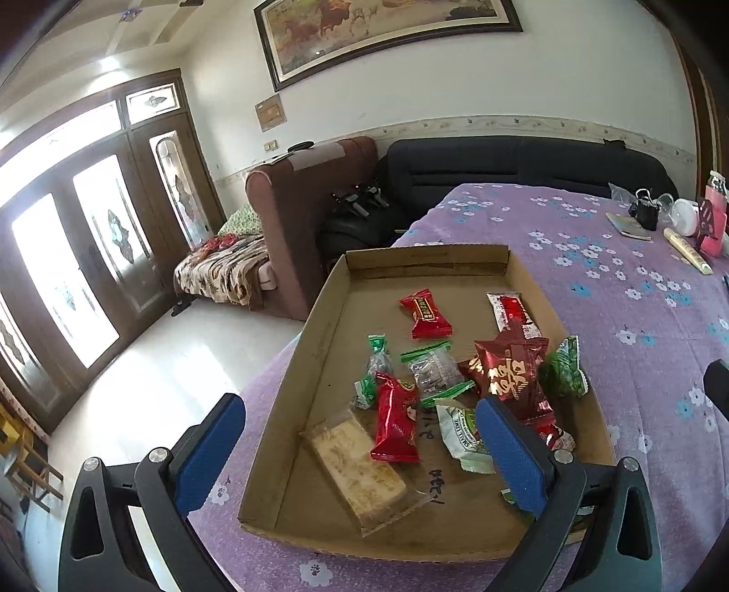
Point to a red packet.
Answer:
(395,418)

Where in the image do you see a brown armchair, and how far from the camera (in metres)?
(310, 213), 1.311 metres

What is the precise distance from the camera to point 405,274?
332 mm

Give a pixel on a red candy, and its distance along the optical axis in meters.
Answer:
(426, 313), 0.241 meters

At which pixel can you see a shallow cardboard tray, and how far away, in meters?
[318,328], 0.246 meters

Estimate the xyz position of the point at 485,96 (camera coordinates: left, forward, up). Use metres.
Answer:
(-0.749, 1.168, 1.305)

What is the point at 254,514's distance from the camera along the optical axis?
0.118 metres

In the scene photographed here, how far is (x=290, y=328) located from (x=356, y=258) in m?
1.395

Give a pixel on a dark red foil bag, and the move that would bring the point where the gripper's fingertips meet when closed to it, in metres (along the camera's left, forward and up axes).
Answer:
(512, 369), offset (-0.087, 0.010, 0.003)

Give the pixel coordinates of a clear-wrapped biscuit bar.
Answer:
(358,469)

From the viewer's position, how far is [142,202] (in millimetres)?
1989

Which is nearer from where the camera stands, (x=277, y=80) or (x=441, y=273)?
(x=441, y=273)

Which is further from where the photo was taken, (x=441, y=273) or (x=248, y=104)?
(x=248, y=104)

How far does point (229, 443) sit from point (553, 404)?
0.205 meters

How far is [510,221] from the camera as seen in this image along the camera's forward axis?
0.430 metres

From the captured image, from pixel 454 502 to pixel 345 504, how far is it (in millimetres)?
65

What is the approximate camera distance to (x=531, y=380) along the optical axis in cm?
13.2

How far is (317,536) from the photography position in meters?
0.124

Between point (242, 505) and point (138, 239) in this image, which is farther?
point (138, 239)

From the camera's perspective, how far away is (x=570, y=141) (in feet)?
3.202

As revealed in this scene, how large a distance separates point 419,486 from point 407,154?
5.622 ft

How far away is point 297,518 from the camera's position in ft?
0.442

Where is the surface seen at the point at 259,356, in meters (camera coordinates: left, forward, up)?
(0.575, 1.509, -0.244)
